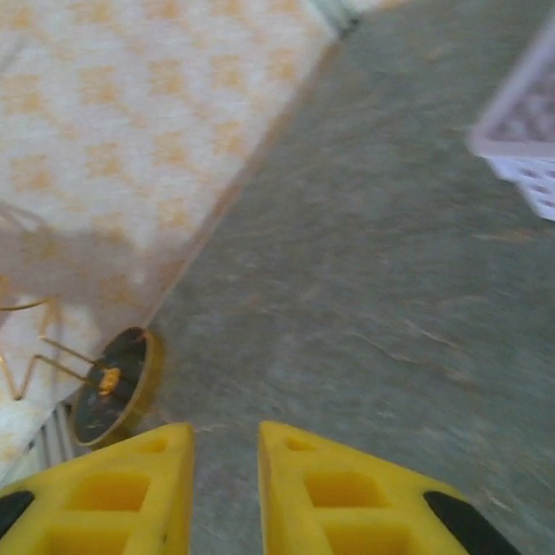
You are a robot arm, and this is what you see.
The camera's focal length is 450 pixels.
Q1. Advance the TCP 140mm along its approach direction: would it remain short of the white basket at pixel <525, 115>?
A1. yes

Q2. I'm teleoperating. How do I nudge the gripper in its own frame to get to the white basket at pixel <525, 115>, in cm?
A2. right by 17.1cm, up by 4.2cm, forward by 20.1cm

